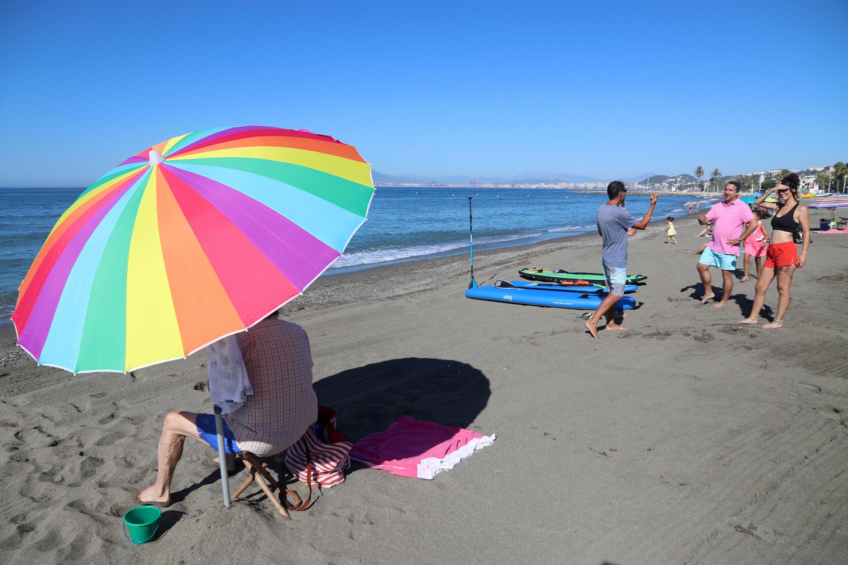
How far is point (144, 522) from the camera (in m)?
2.824
